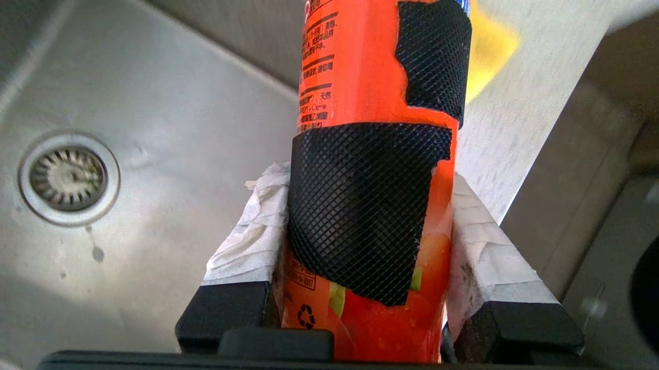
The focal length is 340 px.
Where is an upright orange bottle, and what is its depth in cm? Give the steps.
Location: (355, 76)
Edges: (291, 171), (452, 185)
Apparent size = sqrt((452 - 291)^2 + (185 - 171)^2) = 162 px
True size: about 5.1 cm
Distance = focal length * true size / apparent size = 340 * 5.1 / 162 = 10.7 cm
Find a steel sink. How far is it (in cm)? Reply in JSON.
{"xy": [155, 118], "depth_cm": 42.4}
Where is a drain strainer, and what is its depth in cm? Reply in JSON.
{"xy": [68, 179], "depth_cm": 40.7}
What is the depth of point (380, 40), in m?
0.097
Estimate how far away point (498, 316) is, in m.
0.078
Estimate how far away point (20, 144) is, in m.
0.393
